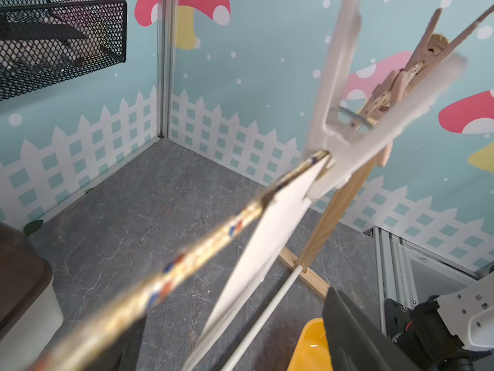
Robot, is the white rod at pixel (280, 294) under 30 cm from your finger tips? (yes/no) No.
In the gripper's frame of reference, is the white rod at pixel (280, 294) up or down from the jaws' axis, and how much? Down by 33.8 cm.
